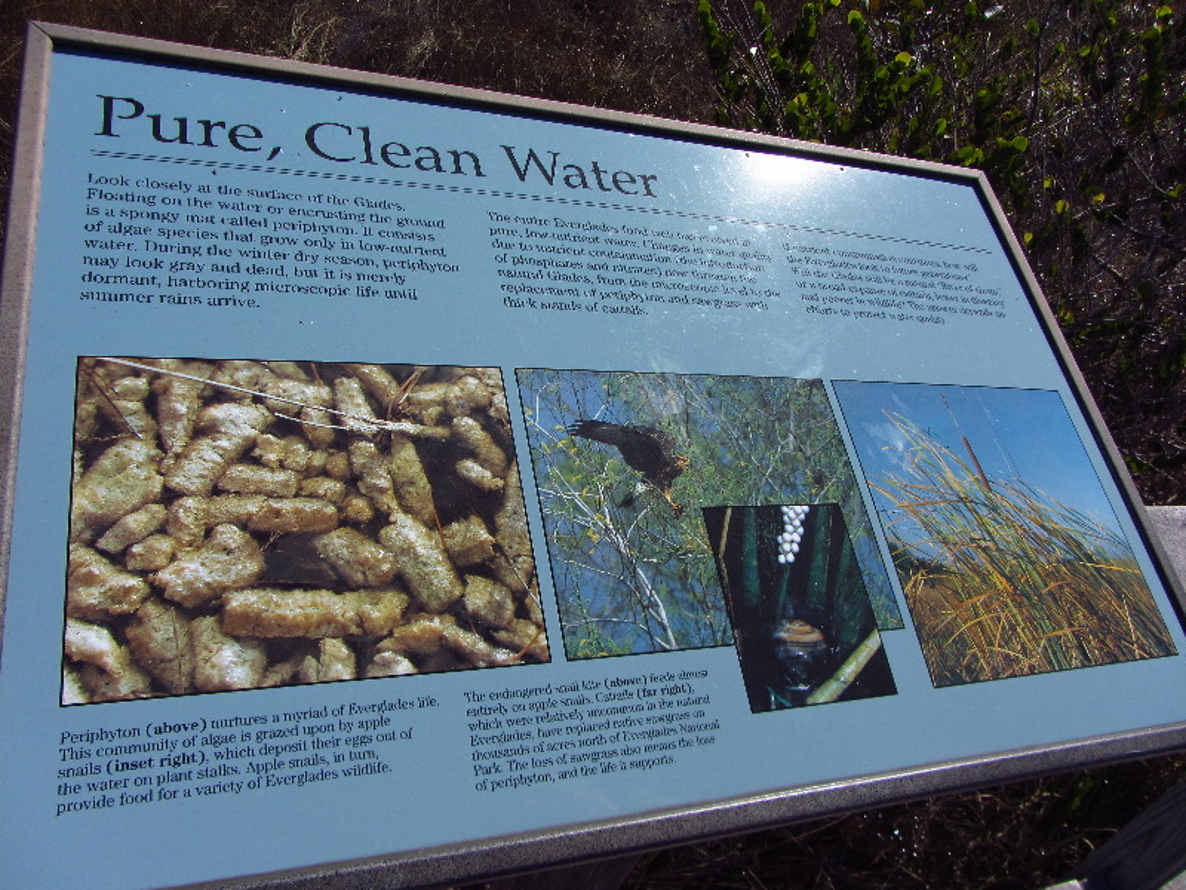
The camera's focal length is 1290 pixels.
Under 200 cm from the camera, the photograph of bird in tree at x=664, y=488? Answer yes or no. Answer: Yes.
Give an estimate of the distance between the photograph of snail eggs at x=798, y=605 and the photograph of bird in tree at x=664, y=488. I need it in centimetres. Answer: 12.8 cm.
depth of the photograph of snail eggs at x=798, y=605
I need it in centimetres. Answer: 92.7 cm.
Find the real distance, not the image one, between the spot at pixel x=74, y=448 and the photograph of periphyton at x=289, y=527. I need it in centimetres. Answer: 14.1 cm.
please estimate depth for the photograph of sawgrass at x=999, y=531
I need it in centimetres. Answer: 105.4 cm.
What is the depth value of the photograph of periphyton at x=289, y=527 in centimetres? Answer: 83.5 cm.
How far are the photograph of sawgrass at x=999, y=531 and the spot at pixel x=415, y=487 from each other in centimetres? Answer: 49.0 cm.
